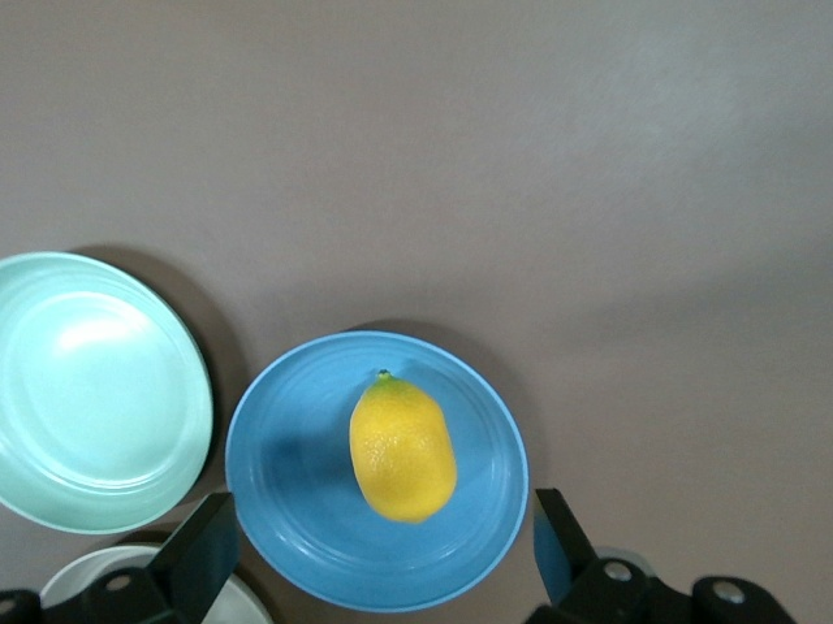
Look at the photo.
Prompt: Between the lemon located at (404,446) and the blue plate located at (286,455), which is further from where the shot was taken?
Response: the blue plate

Prompt: Quick check: width of the lemon located at (404,446)?
Response: roughly 55 mm

Prompt: The length of the lemon located at (404,446) is what?
Response: roughly 87 mm

